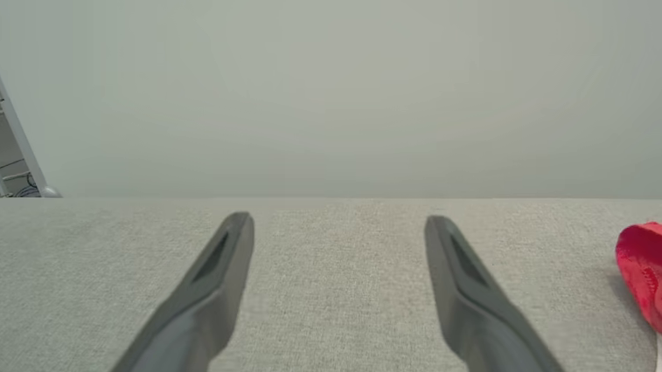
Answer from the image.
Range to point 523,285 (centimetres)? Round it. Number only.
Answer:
31
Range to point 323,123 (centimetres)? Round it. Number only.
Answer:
67
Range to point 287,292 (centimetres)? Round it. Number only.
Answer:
32
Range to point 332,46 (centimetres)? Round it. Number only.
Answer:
61
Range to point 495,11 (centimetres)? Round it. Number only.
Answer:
55
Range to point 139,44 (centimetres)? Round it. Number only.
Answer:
66
